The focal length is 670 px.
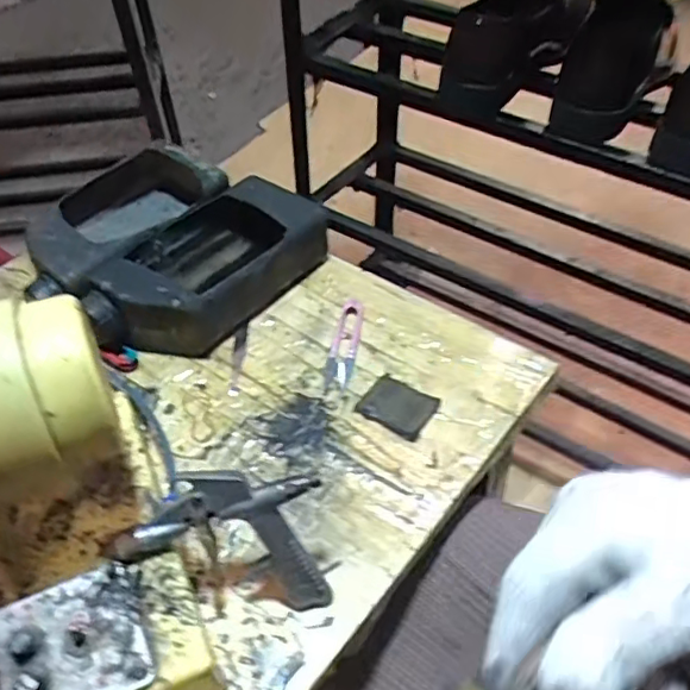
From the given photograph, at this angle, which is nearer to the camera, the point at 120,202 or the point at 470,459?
the point at 470,459

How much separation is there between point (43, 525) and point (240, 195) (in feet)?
1.195

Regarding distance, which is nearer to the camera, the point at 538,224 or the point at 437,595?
the point at 437,595

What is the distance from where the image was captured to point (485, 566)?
1.611 feet

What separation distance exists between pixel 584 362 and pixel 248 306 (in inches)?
27.77

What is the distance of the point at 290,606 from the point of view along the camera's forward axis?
436mm

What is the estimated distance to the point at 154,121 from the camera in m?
1.247

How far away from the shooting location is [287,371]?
580 mm

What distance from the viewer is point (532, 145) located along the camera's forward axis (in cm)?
72.2

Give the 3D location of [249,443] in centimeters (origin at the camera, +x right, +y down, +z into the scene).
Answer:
(-7.4, 7.6, 52.3)

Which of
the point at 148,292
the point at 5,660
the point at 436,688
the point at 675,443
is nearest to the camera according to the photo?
the point at 5,660

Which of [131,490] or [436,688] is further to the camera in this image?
[436,688]

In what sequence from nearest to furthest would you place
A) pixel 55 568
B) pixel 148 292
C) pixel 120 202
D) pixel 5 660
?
pixel 5 660
pixel 55 568
pixel 148 292
pixel 120 202

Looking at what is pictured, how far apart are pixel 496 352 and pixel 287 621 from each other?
0.288 meters

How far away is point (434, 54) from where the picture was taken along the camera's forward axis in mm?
861

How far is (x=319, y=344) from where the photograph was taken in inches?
23.72

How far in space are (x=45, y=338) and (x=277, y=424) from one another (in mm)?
238

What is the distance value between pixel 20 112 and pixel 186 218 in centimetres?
129.0

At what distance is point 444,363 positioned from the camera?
1.901 feet

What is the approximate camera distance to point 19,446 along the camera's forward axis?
31.8 centimetres

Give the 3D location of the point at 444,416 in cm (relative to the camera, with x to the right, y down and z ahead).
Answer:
(7.9, 5.7, 53.7)

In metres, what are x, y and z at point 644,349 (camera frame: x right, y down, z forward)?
(0.354, 0.005, 0.796)

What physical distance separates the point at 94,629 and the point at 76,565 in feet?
0.185
